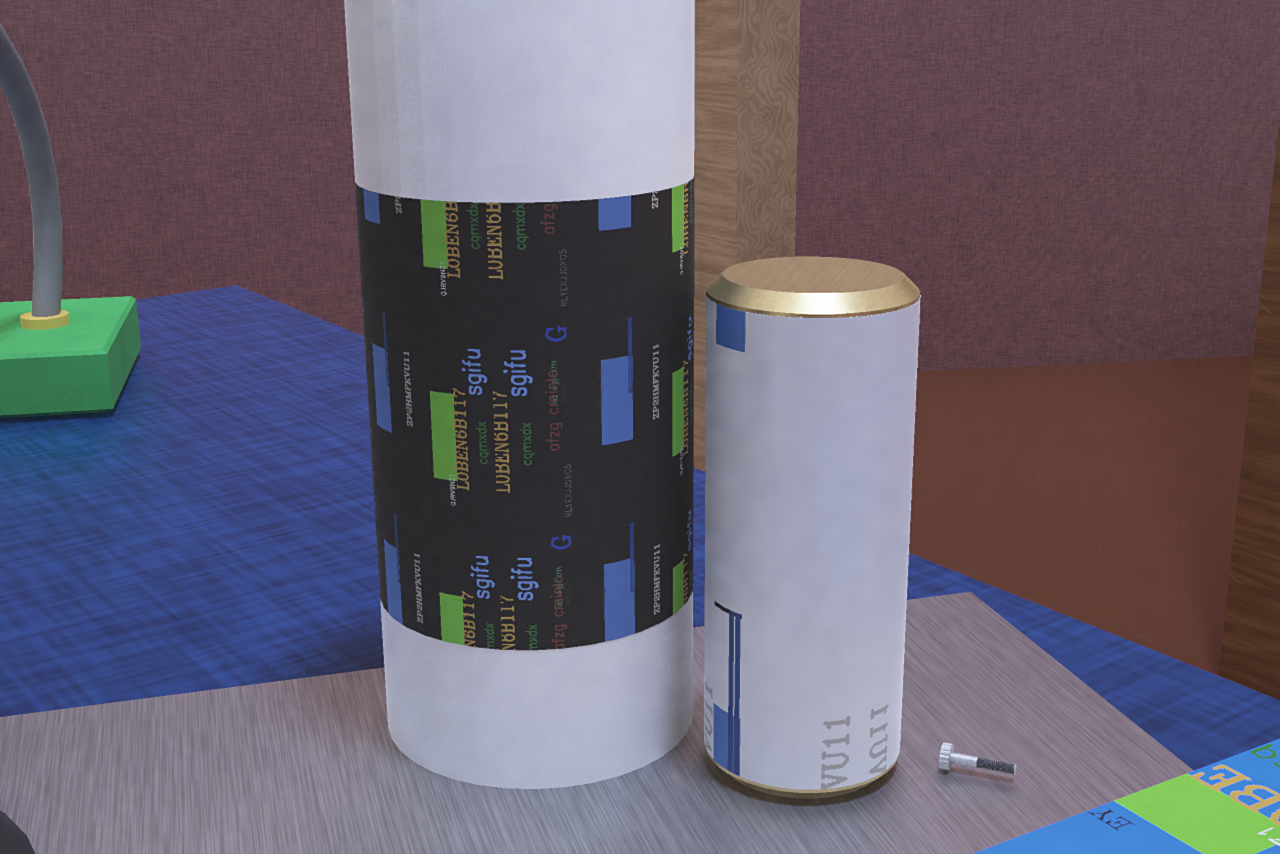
- depth reading for the bolt at <971, 761>: 42.3 centimetres
- direct distance the surface at <806, 253>–the bolt at <971, 761>: 266.4 centimetres
- depth of the can at <807, 520>: 38.6 centimetres
- the surface at <515, 440> to the surface at <370, 667> dist: 13.8 centimetres
- distance camera to the surface at <803, 259>: 41.3 centimetres
- Distance (the surface at <62, 130>, the can at <807, 520>): 267.5 centimetres
